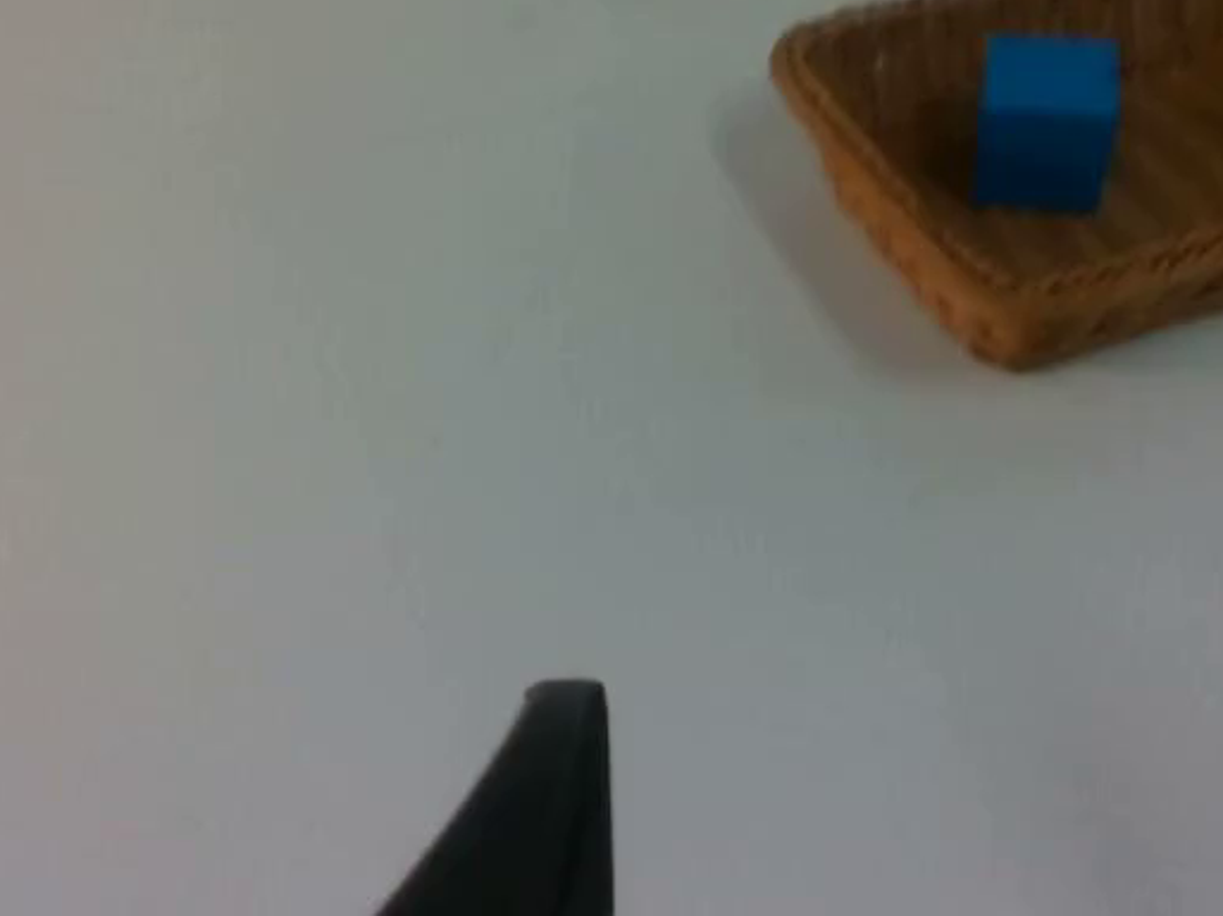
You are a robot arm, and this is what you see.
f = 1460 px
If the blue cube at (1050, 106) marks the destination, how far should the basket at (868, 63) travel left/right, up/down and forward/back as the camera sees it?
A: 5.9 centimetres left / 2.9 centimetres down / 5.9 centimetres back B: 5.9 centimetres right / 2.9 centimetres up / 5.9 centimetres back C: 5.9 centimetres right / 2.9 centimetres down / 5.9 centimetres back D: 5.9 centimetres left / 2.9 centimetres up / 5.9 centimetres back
C
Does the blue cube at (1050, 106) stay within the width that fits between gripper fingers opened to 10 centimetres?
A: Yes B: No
A
